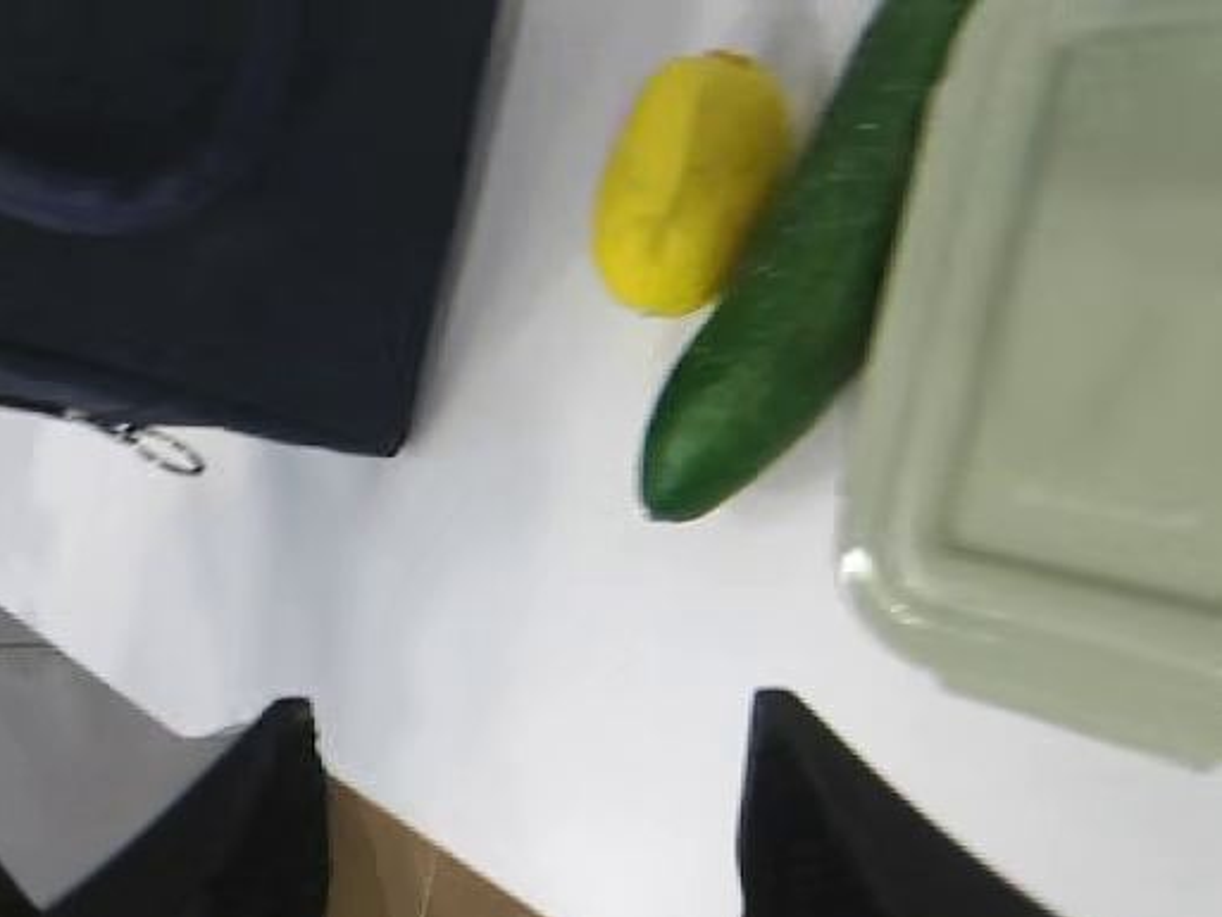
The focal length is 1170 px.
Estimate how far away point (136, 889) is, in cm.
8.2
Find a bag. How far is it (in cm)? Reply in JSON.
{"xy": [117, 215], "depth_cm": 30.7}
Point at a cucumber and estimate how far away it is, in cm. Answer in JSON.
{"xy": [784, 339], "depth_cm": 27.6}
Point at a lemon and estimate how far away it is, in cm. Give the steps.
Location: (706, 144)
Endpoints: (627, 300), (747, 60)
Size in the image = sqrt((747 - 627)^2 + (300 - 60)^2) = 268 px
Real size ≈ 6.7 cm
Distance = focal length * real size / size in the image = 1170 * 6.7 / 268 = 29.2 cm
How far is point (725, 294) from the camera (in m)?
0.29
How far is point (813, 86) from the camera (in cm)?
31.1
